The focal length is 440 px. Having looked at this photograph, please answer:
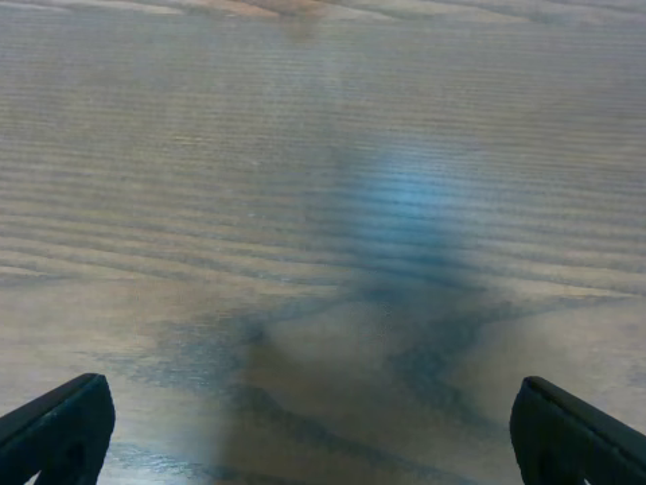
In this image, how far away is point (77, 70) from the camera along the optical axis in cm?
25.2

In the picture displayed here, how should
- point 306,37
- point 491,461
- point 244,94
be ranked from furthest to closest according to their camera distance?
point 306,37 → point 244,94 → point 491,461

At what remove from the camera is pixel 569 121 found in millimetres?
243

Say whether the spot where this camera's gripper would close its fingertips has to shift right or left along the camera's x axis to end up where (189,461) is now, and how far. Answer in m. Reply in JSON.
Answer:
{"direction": "left", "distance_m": 0.048}

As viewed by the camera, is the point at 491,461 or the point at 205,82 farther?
the point at 205,82

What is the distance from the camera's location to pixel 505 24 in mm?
275

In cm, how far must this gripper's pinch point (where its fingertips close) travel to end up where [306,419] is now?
8.9

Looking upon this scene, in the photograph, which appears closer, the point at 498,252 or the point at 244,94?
the point at 498,252

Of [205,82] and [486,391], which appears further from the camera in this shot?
[205,82]

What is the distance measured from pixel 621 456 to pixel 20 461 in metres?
0.09

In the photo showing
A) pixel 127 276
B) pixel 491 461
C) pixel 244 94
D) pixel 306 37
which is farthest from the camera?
pixel 306 37

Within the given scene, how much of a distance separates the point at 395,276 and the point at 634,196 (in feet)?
0.43

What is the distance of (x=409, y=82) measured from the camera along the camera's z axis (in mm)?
252

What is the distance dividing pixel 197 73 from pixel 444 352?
203 millimetres

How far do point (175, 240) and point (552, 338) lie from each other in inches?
6.93

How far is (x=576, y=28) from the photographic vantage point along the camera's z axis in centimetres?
27.4

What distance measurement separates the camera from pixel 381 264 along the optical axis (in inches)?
8.05

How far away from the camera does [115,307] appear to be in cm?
19.3

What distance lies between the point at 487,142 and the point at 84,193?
8.34 inches

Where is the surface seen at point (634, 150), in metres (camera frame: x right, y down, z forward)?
(0.165, -0.049, 0.235)

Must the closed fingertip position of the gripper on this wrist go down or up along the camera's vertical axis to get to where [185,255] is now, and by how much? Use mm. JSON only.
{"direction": "up", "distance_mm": 28}

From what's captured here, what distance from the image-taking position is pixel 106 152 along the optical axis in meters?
0.23

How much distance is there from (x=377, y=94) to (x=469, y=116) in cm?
5.2

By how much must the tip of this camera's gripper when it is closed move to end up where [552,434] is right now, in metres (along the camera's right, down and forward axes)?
(0.046, 0.002, -0.014)

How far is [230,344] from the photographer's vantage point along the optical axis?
18.7 centimetres

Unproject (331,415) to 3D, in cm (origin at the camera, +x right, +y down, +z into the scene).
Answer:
(0.3, 7.0, 17.6)

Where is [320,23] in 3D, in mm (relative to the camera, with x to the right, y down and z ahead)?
(-2, -137, 272)
